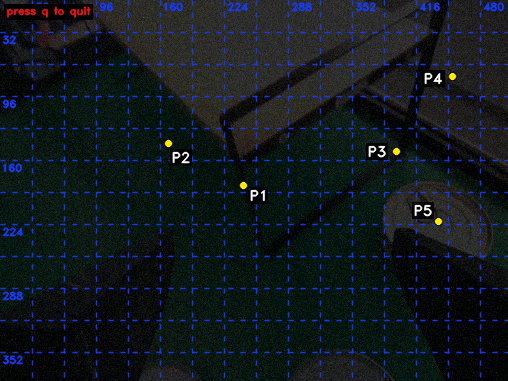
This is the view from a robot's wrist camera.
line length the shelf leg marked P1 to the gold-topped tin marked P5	16.8 cm.
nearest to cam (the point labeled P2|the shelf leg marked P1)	The shelf leg marked P1.
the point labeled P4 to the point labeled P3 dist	159.9 cm.
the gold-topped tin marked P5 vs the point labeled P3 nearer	The gold-topped tin marked P5.
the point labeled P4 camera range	166.0 cm.
